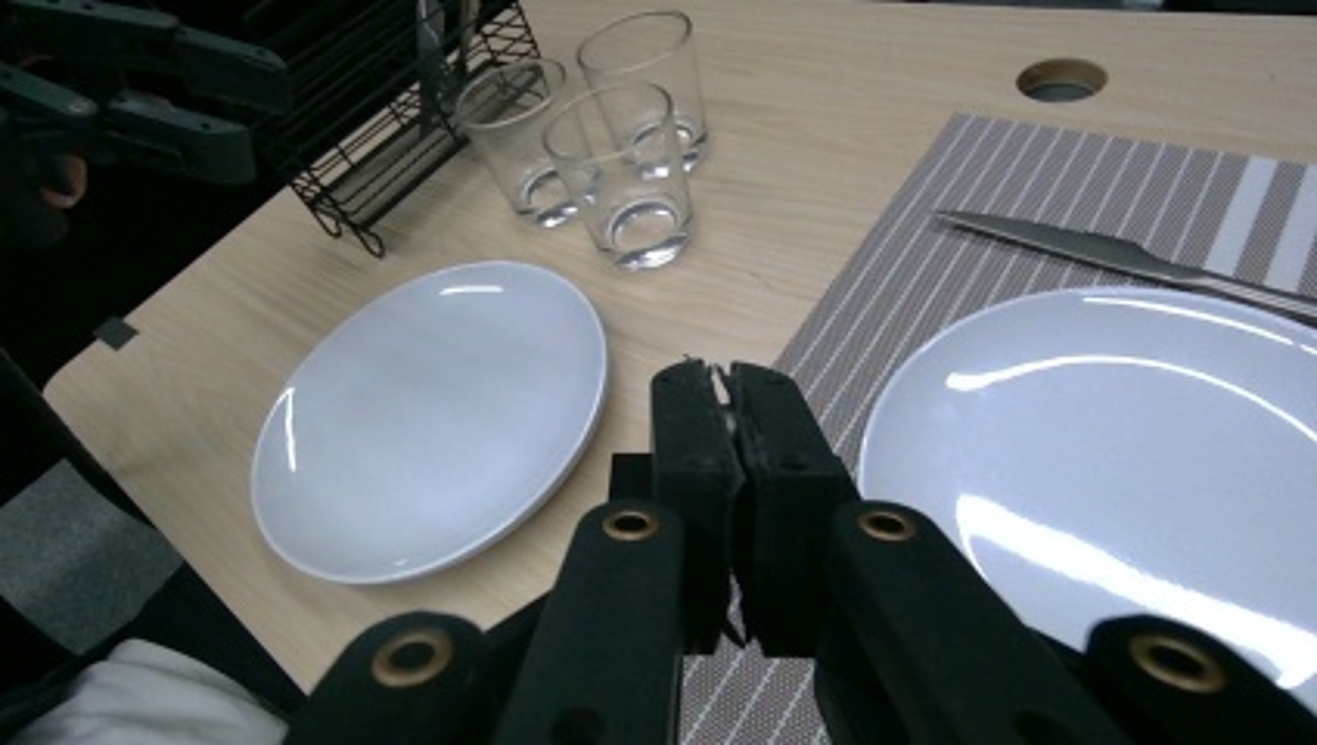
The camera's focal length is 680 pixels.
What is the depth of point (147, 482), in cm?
41.1
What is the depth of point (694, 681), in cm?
26.1
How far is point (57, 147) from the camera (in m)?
0.224
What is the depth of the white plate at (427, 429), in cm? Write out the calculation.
Real size ≈ 19.8 cm
Opposite edges: (292, 561), (569, 284)
Size in the image = √((569 − 292)² + (561 − 284)²) = 392 px
Depth = focal length × real size / size in the image = 680 × 19.8 / 392 = 34.3 cm
